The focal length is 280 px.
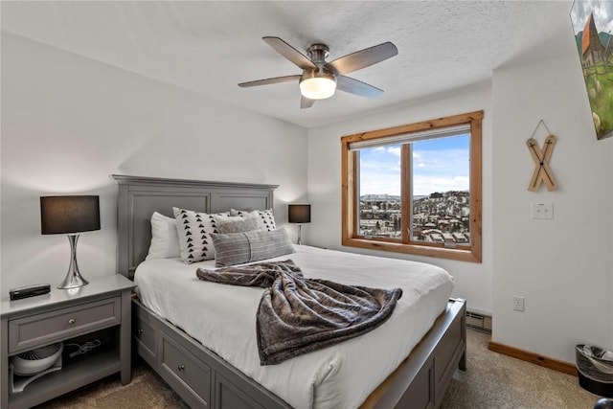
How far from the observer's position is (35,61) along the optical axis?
80.7 inches

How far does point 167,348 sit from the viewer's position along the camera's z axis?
1.76 metres

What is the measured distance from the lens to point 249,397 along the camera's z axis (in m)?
1.20

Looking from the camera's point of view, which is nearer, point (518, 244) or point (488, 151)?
point (518, 244)

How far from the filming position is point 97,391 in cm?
189

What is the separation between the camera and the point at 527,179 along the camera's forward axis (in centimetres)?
228

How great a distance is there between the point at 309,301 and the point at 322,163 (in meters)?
3.12

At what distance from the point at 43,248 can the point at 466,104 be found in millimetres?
4026

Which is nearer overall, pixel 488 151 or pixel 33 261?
pixel 33 261

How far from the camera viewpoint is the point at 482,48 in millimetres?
2135

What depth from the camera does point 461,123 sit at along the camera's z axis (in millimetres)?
2975

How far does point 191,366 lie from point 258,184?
88.4 inches

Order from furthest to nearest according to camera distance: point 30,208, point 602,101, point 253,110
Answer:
point 253,110 → point 30,208 → point 602,101

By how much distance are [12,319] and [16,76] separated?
167 centimetres

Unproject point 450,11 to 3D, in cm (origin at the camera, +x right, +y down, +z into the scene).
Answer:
(91, -121, 173)

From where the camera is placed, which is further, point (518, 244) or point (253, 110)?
point (253, 110)

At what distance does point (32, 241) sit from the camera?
202 centimetres

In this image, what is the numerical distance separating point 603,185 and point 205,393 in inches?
116

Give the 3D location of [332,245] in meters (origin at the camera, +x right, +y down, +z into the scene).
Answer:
(0.39, 0.61, 4.10)

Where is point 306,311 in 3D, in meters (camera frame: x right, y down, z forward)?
(0.00, 0.46, 1.20)

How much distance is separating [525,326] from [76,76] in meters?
4.21

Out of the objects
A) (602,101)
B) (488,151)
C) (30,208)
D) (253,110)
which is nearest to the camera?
(602,101)

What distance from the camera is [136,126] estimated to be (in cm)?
256
